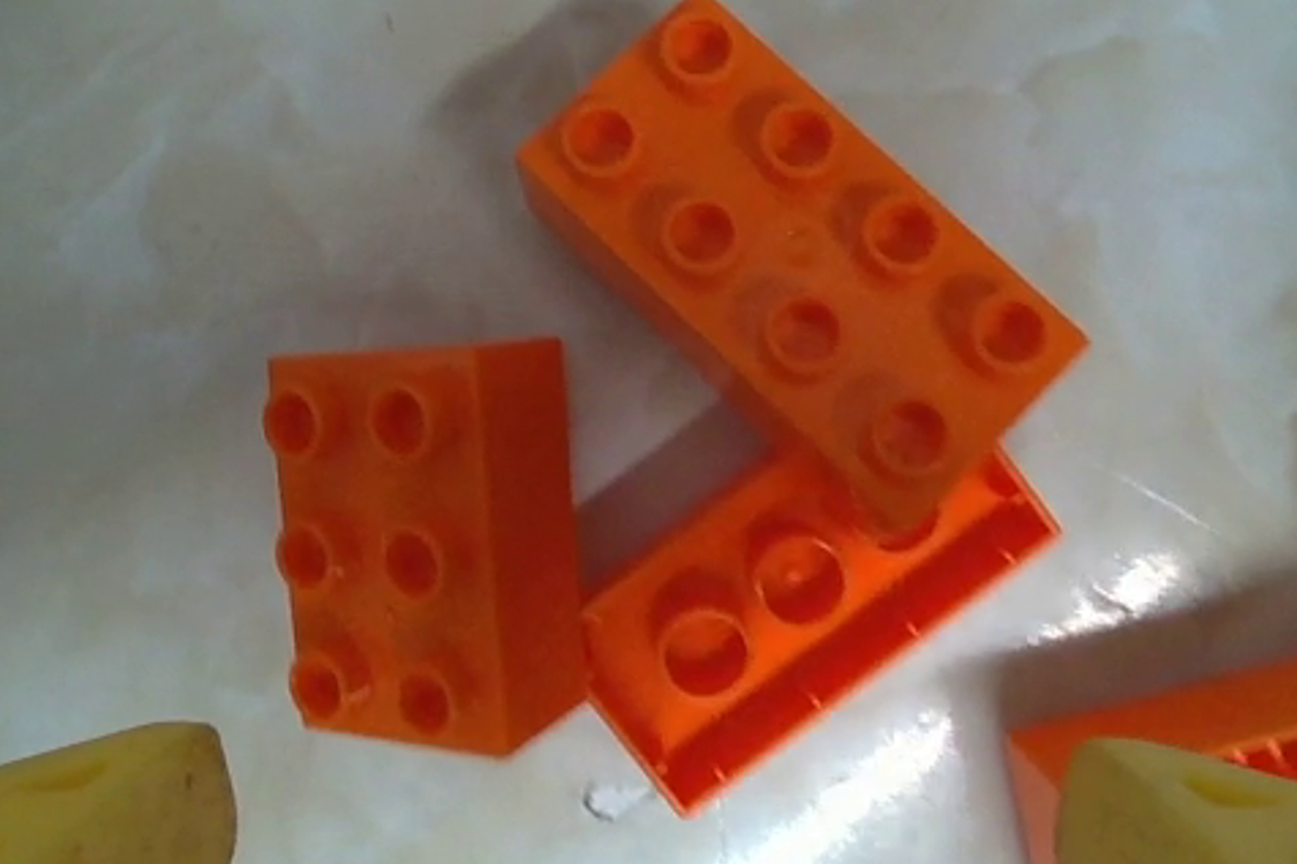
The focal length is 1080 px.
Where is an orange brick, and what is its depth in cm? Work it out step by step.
Location: (423, 464)
Edges: (411, 351), (439, 746)
Size in the image = √((439 − 411)² + (746 − 351)²) = 396 px
True size ≈ 4.5 cm
Distance from the camera = focal length × true size ÷ size in the image = 1080 × 4.5 ÷ 396 = 12.3 cm
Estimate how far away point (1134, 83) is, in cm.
15.2
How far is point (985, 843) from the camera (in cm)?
16.0
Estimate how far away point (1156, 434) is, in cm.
15.6
